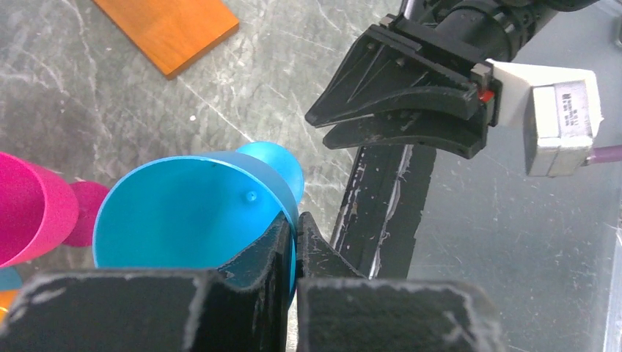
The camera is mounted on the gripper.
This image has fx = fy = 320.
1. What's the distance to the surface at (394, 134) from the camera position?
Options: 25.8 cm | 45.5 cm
25.8 cm
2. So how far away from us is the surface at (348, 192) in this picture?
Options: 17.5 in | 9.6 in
17.5 in
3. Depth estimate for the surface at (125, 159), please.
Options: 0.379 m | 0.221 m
0.379 m
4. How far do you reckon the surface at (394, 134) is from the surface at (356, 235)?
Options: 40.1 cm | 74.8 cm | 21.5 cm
21.5 cm
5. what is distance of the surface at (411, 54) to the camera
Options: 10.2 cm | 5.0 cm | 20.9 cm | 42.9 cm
20.9 cm
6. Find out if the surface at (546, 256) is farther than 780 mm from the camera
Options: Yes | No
No
